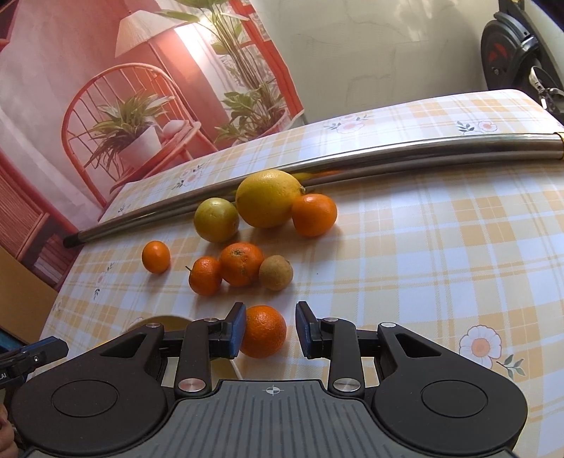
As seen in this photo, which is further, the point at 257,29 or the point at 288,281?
the point at 257,29

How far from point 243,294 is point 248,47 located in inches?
38.81

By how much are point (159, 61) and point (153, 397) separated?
89.0 centimetres

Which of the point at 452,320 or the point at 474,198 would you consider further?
the point at 474,198

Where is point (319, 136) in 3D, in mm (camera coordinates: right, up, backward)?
(65, 151, -335)

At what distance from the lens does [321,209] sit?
0.207 metres

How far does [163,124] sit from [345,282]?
0.770 metres

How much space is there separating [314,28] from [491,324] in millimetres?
1261

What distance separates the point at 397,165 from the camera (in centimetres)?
21.5

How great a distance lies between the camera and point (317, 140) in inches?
12.93

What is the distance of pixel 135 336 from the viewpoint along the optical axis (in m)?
0.078

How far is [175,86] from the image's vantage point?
0.685 m

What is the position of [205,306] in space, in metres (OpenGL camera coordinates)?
(-0.060, -0.055, -0.233)

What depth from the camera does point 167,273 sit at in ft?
0.950

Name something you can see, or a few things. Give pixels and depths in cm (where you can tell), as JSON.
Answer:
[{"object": "large yellow citrus", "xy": [268, 199], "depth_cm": 22.4}, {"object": "lone mandarin", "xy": [156, 257], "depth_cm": 27.7}, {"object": "steel pole", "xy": [388, 153], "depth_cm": 21.4}, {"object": "brown fruit", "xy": [276, 272], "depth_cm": 19.8}, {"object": "orange", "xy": [264, 331], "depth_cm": 16.2}, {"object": "cream plate", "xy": [166, 321]}]

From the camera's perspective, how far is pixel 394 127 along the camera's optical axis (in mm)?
278

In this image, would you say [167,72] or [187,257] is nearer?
[187,257]

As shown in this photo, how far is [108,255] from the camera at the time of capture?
0.394m
